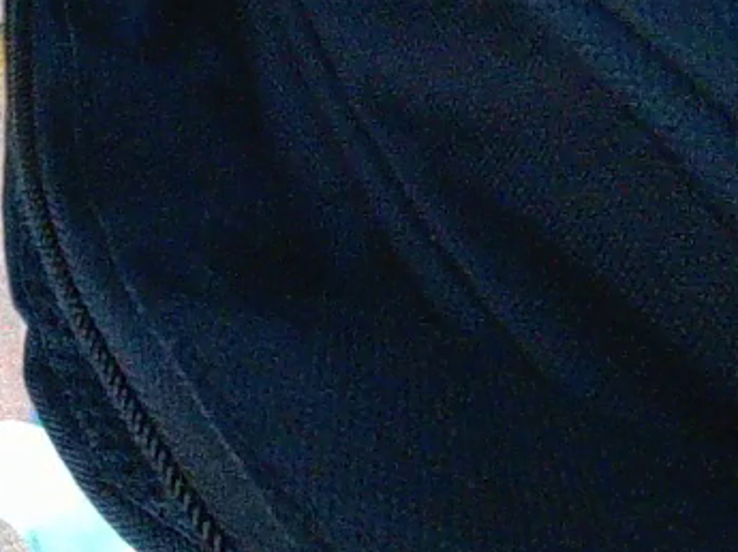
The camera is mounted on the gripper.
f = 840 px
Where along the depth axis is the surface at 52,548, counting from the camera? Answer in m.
0.333 m

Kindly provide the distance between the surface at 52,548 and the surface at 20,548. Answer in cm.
6.4 cm

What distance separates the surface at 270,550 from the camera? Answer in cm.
8.3 cm

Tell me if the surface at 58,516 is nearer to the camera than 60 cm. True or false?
true

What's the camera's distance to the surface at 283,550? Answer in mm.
82 mm

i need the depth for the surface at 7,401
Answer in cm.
37.7 cm

